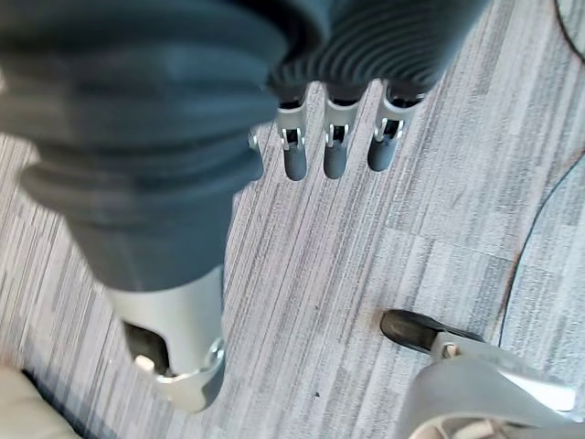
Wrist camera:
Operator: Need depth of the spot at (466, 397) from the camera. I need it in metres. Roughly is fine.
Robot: 0.22 metres
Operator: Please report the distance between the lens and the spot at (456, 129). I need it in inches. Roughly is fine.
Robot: 23 inches
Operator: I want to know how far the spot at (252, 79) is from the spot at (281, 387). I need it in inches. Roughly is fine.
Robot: 29 inches
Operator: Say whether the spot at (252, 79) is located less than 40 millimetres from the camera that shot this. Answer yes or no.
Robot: No
